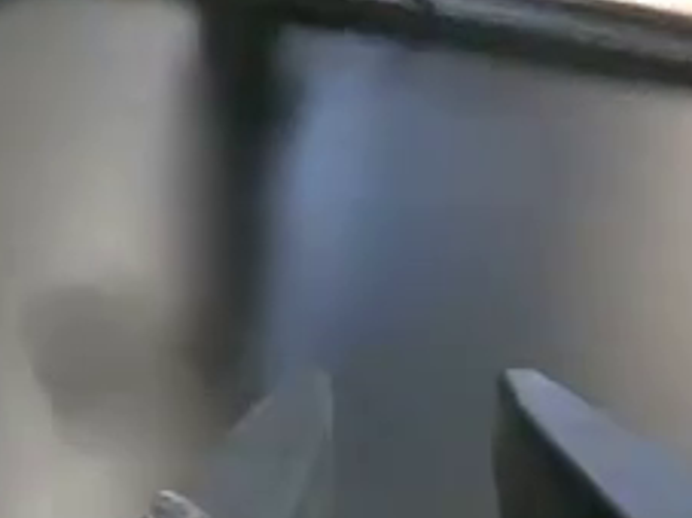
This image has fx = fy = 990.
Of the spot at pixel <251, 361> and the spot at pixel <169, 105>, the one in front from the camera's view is the spot at pixel <251, 361>.
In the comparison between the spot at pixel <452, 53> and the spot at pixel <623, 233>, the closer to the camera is the spot at pixel <623, 233>.
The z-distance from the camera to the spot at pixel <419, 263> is forty-four centimetres.
